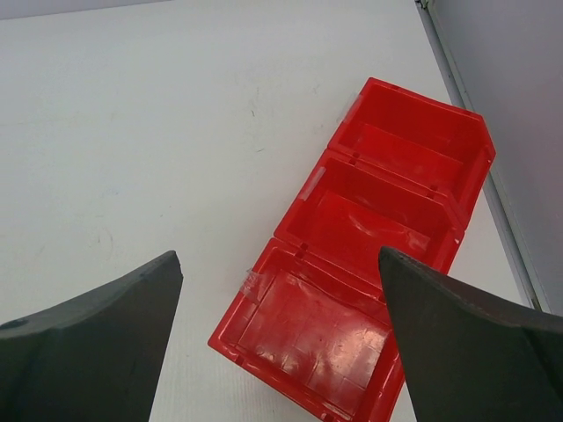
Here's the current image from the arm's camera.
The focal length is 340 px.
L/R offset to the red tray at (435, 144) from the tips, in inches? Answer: Should be 7.9 inches right.
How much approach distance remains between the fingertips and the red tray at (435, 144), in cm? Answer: Estimated 27.6 centimetres.
